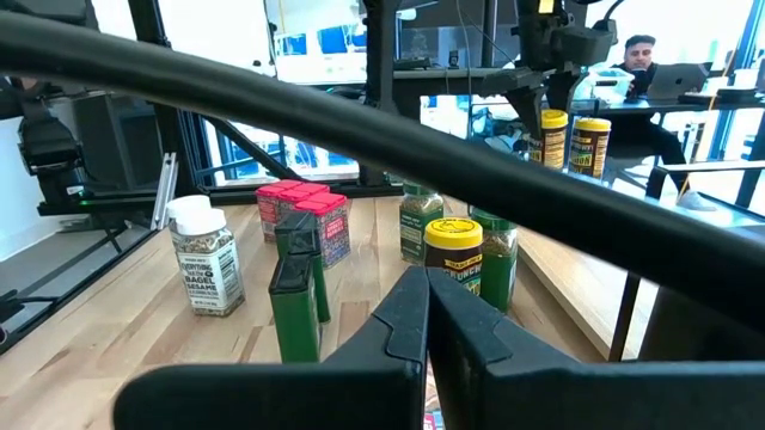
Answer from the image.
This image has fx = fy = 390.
For alignment with the yellow-lidded spice jar at 452,233, what lateral step should the arm take in centimeters? Use a full sentence.
The side offset from the fingertips to the yellow-lidded spice jar at 452,233 works out to 4.4 centimeters to the right.
How far forward along the gripper's axis does the green-lidded spice jar at 421,209 sit relative to the gripper's fingertips in centimeters? Use a full sentence.
Along the tool axis, the green-lidded spice jar at 421,209 sits beyond the tool tip by 32.8 centimeters.
how far ahead along the gripper direction is the yellow-lidded spice jar at 452,233
Report lengths in centimeters. Use a full sentence.
In the pointing direction, the distance still to close between the jaws and the yellow-lidded spice jar at 452,233 is 19.9 centimeters.
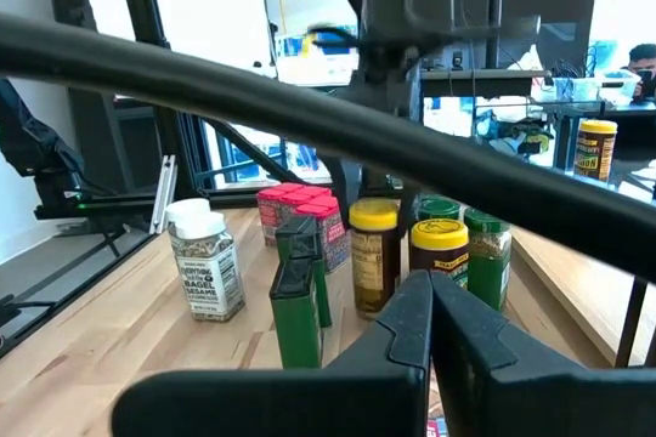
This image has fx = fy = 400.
For alignment with the green-lidded spice jar at 294,291, what lateral step should the arm take in centimeters? Use a full sentence.
The side offset from the fingertips to the green-lidded spice jar at 294,291 works out to 6.4 centimeters to the left.
How far forward along the gripper's axis does the yellow-lidded spice jar at 375,244 sit relative to the gripper's fingertips in centimeters? Use a full sentence.
Along the tool axis, the yellow-lidded spice jar at 375,244 sits beyond the tool tip by 22.9 centimeters.
how far ahead along the gripper direction is the green-lidded spice jar at 294,291
Report lengths in centimeters. Use a full sentence.
In the pointing direction, the distance still to close between the jaws and the green-lidded spice jar at 294,291 is 10.1 centimeters.
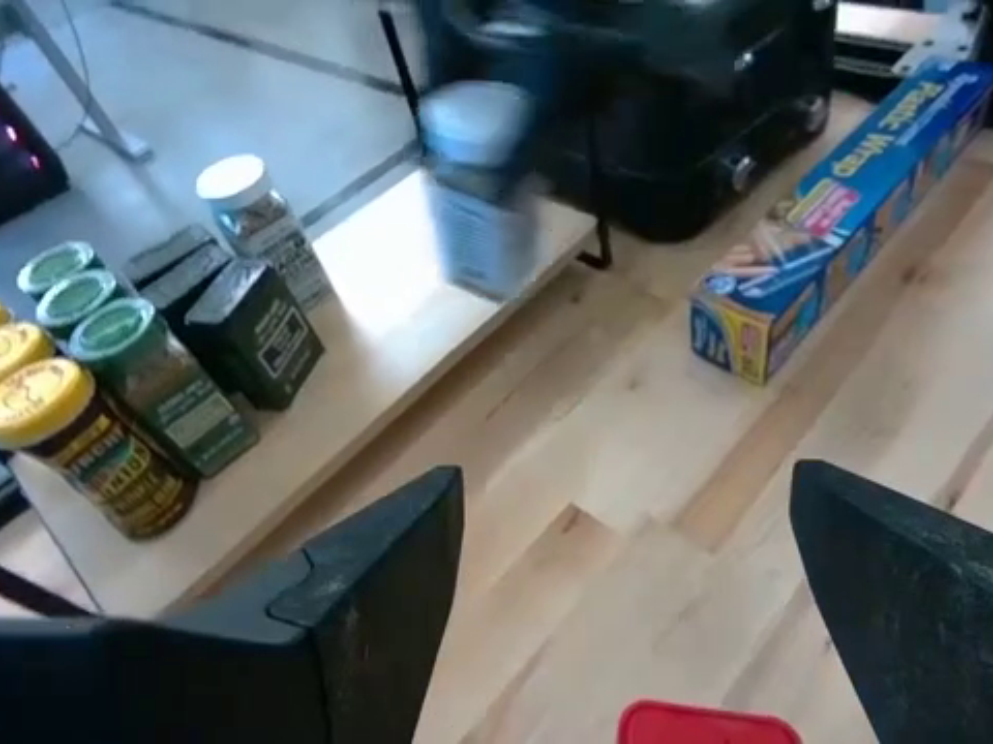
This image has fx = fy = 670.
For alignment with the white-capped jar at 259,226, what lateral step should the arm take in centimeters? Use a full sentence.
The side offset from the fingertips to the white-capped jar at 259,226 works out to 20.8 centimeters to the left.
How far forward along the gripper's axis does the white-capped jar at 259,226 sit relative to the gripper's fingertips in centimeters? Use a full sentence.
Along the tool axis, the white-capped jar at 259,226 sits beyond the tool tip by 35.1 centimeters.
